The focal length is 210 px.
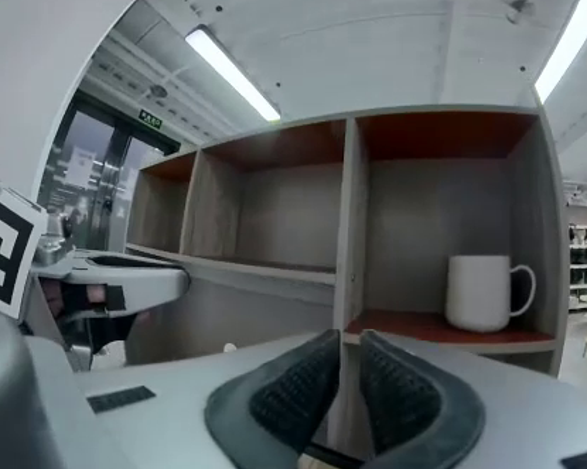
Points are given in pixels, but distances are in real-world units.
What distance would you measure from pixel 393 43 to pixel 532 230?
2.04 metres

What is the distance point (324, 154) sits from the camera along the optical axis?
37.2 cm

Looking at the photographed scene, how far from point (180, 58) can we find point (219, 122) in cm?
104.7

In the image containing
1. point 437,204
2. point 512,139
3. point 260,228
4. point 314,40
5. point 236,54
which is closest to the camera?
point 512,139

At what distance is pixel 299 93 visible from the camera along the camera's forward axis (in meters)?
2.25

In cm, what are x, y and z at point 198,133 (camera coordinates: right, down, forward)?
(-166.2, -166.1, 342.4)

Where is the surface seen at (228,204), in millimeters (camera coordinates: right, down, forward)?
(-146, -66, 484)

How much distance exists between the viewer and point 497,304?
164mm

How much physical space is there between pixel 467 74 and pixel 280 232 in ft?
7.74

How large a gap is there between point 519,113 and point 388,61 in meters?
2.08

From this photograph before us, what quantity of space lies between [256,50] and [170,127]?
189.8cm

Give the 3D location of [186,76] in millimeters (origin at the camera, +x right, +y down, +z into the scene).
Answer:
(-1326, -1744, 2088)

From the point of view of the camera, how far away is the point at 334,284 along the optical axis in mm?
239

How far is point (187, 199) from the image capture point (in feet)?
1.33

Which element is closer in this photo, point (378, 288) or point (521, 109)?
point (521, 109)

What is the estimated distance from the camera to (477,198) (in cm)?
25.8

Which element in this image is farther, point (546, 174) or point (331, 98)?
point (331, 98)

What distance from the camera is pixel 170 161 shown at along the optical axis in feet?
1.62

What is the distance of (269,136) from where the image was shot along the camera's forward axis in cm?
33.4

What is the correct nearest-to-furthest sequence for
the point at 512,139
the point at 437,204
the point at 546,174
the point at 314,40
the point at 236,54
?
1. the point at 546,174
2. the point at 512,139
3. the point at 437,204
4. the point at 314,40
5. the point at 236,54

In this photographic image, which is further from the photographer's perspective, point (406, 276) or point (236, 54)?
point (236, 54)

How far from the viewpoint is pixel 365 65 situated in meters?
1.63

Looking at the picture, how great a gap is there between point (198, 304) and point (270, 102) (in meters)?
1.99
